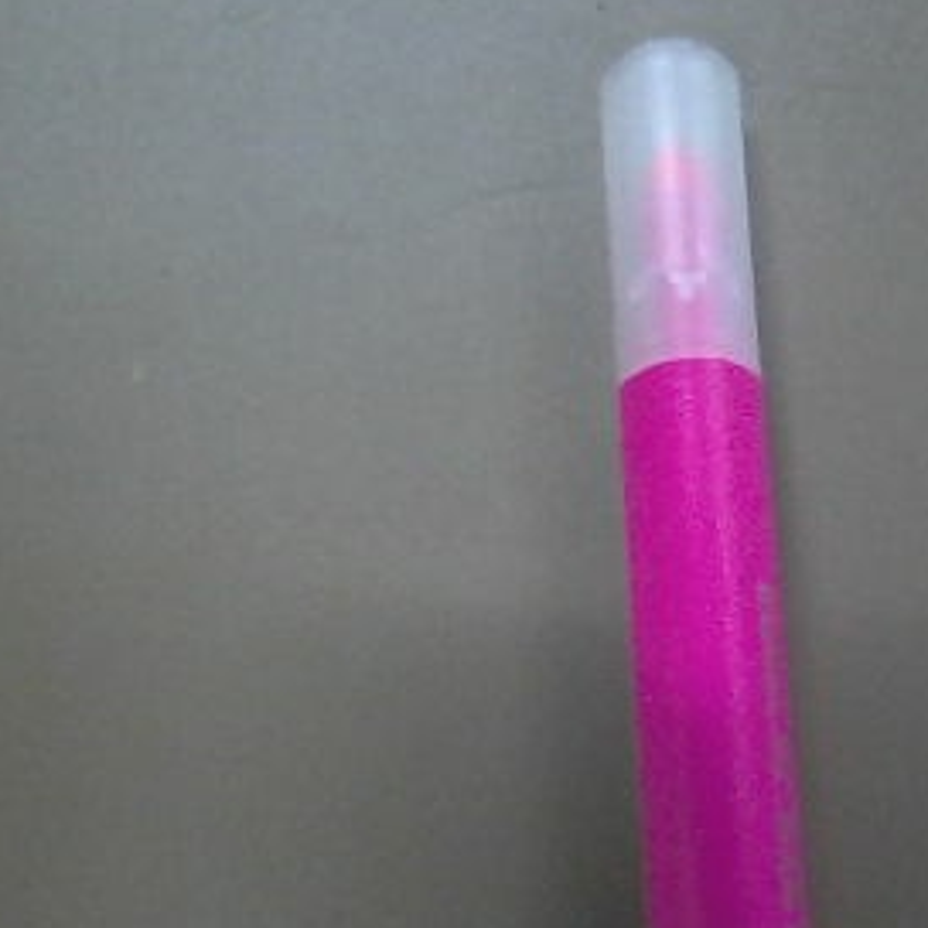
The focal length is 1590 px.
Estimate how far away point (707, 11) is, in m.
0.184
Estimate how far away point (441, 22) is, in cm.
18.6
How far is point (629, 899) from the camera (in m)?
0.168
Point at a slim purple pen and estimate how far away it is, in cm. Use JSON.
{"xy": [718, 772], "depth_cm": 15.5}
